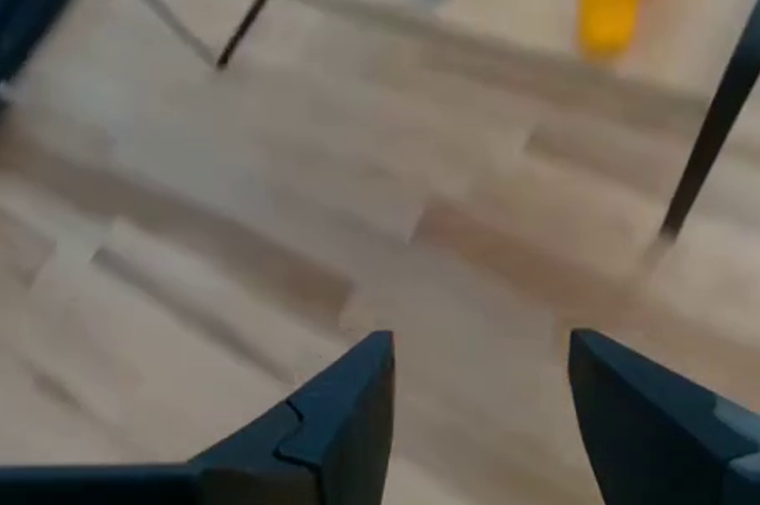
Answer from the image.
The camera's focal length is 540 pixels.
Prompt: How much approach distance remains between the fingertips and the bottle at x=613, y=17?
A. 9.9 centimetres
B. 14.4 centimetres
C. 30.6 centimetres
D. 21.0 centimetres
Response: B

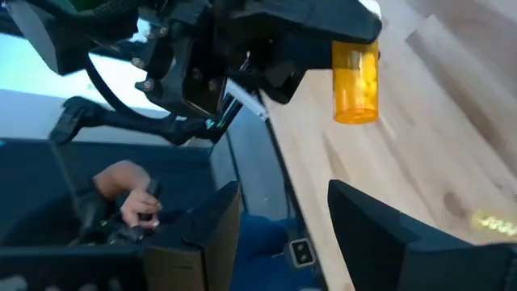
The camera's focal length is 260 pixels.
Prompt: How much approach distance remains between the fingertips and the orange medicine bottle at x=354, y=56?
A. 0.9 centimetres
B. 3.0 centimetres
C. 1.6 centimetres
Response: B

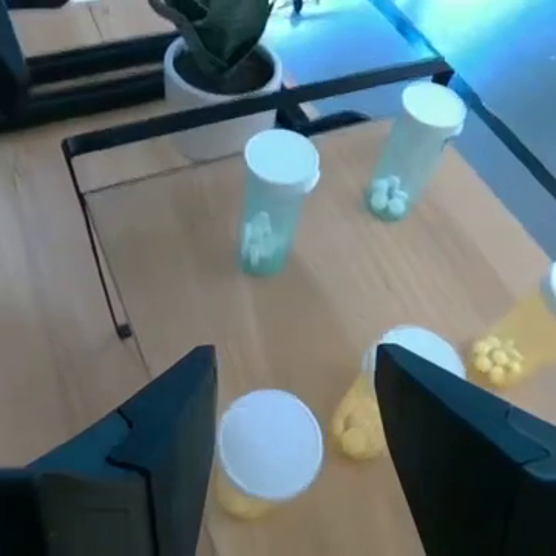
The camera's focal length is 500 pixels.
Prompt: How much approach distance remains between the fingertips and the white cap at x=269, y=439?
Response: 0.6 centimetres

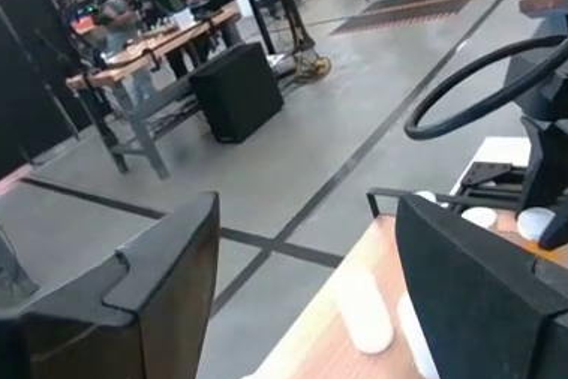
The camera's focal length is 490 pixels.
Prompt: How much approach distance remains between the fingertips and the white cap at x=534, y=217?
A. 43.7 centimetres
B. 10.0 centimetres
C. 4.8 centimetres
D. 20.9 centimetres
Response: D

